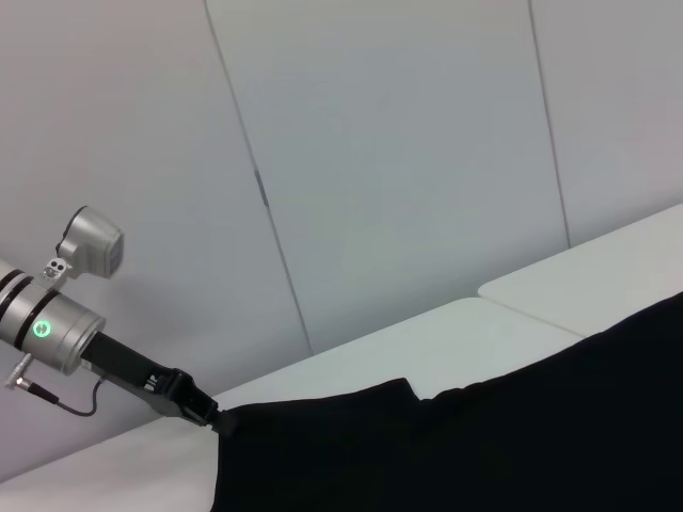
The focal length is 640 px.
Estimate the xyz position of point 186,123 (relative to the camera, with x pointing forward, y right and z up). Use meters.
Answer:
(0.708, -0.176, 0.147)

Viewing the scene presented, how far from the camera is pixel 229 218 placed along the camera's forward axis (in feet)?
2.45

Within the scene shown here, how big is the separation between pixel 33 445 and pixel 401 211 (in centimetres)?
50.4

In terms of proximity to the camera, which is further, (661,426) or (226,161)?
(226,161)

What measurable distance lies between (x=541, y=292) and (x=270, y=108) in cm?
38.0

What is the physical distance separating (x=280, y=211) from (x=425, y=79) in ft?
0.78

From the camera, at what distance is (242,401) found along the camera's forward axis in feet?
2.28

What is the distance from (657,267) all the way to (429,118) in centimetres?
31.6

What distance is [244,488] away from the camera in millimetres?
528

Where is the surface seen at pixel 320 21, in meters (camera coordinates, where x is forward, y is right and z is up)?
(0.730, -0.031, 0.265)

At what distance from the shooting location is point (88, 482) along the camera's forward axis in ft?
2.02

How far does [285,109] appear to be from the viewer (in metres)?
0.74

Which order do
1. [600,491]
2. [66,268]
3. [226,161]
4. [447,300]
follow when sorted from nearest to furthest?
[600,491] → [66,268] → [226,161] → [447,300]

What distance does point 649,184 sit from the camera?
3.056 feet

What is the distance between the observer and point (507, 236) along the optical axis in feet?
2.87

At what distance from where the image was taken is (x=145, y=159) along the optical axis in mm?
704

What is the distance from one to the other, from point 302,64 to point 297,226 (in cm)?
18.7

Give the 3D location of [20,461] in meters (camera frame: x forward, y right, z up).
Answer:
(0.725, -0.364, -0.227)

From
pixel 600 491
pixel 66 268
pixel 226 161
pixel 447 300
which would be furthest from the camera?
pixel 447 300

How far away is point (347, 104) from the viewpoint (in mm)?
762

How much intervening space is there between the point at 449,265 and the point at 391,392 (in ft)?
0.93

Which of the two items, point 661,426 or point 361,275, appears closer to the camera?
point 661,426

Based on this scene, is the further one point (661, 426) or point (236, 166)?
point (236, 166)
